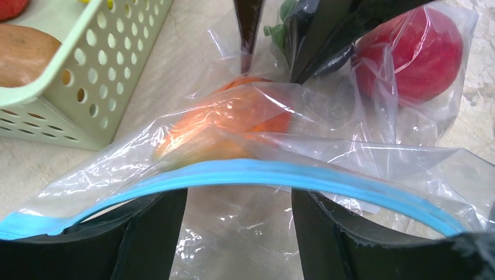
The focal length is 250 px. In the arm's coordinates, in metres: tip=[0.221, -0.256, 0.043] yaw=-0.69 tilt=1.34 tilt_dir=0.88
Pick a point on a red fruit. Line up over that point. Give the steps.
Red fruit: pixel (426, 51)
Going straight down, the gripper lands at: (238, 198)
Gap right in the picture: about 0.129 m
Gap up in the picture: about 0.091 m
Picture right, in the arm's axes = (cos(yaw), sin(yaw)) = (cos(-0.69), sin(-0.69)) = (0.771, -0.637)
Picture up, in the arm's axes = (-sin(yaw), cos(yaw)) = (0.637, 0.771)
Move = gap right * picture right + gap up * picture up = 0.129 * (0.771, -0.637) + 0.091 * (0.637, 0.771) = (0.157, -0.012) m
New position = tip + move = (0.221, -0.256) + (0.157, -0.012) = (0.378, -0.268) m
Length of the move = sqrt(0.157^2 + (-0.012)^2) = 0.157 m
Lined up to begin with (within 0.02 m)? 0.157 >= 0.02, so no
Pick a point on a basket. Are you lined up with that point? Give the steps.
Basket: pixel (55, 113)
Going straight down, the gripper lands at: (238, 198)
Gap right in the picture: about -0.095 m
Gap up in the picture: about 0.024 m
Picture right, in the arm's axes = (cos(yaw), sin(yaw)) = (cos(-0.69), sin(-0.69)) = (0.771, -0.637)
Picture up, in the arm's axes = (-sin(yaw), cos(yaw)) = (0.637, 0.771)
Move = gap right * picture right + gap up * picture up = -0.095 * (0.771, -0.637) + 0.024 * (0.637, 0.771) = (-0.058, 0.079) m
New position = tip + move = (0.221, -0.256) + (-0.058, 0.079) = (0.163, -0.177) m
Length of the move = sqrt((-0.058)^2 + 0.079^2) = 0.098 m
Lined up (within 0.02 m)? 0.098 >= 0.02, so no
